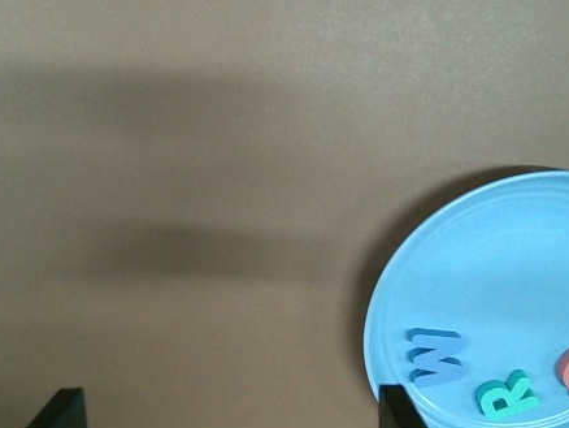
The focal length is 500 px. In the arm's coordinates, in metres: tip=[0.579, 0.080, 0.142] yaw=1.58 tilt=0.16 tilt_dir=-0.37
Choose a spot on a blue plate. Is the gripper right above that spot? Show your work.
Blue plate: pixel (535, 273)
Where the gripper would land: (260, 246)
Gap right in the image ≈ 0.164 m
Gap up in the image ≈ -0.016 m
Image right, in the arm's axes = (cos(yaw), sin(yaw)) = (cos(1.58), sin(1.58)) = (-0.009, 1.000)
Image up, in the arm's axes = (-sin(yaw), cos(yaw)) = (-1.000, -0.009)
Move = gap right × image right + gap up × image up = 0.164 × (-0.009, 1.000) + (-0.016) × (-1.000, -0.009) = (0.015, 0.164) m
Target = tip + move = (0.579, 0.080) + (0.015, 0.164) = (0.594, 0.244) m
Distance to move = √(0.015² + 0.164²) = 0.165 m
Lined up (within 0.02 m)? 0.165 ≥ 0.02, so no
